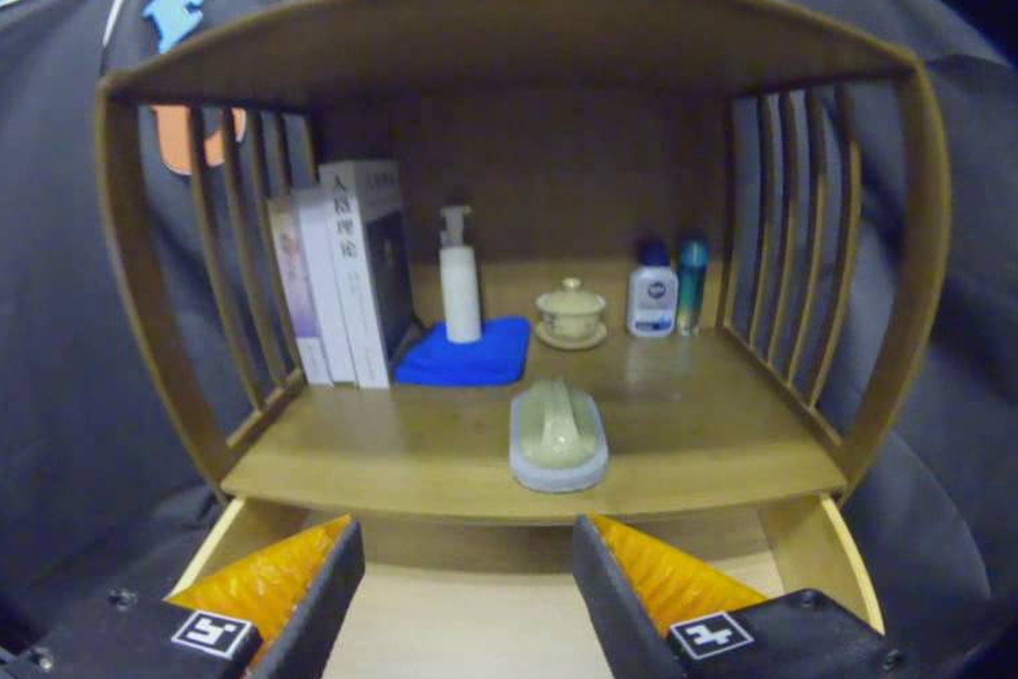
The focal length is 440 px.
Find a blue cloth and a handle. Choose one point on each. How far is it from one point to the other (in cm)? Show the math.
Blue cloth: at (467, 356), depth: about 48.2 cm
Handle: at (557, 440), depth: about 29.9 cm
Offset in the image plane: about 9.4 cm
Depth offset = 48.2 - 29.9 = 18.3 cm
Total distance = sqrt(offset in the image plane^2 + depth offset^2) = sqrt(9.4^2 + 18.3^2) = 20.6 cm
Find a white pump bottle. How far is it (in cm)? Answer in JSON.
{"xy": [458, 276], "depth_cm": 50.9}
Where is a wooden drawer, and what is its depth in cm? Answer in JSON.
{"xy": [464, 659], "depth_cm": 25.6}
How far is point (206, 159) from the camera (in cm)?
28.9
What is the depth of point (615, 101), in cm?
42.1
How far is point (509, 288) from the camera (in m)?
0.55
